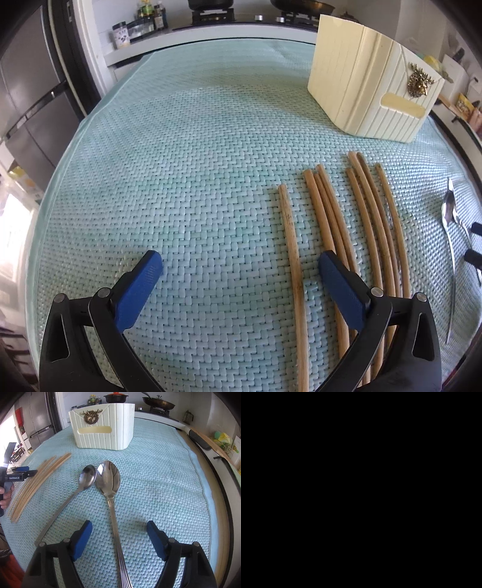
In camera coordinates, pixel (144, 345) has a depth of 7.8 cm.
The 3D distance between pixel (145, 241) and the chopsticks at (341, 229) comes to 13.8 cm.
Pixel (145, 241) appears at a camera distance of 11.6 cm.
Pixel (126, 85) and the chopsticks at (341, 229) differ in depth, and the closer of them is the chopsticks at (341, 229).
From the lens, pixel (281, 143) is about 16.4 cm away.
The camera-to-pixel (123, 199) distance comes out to 13.4 cm.
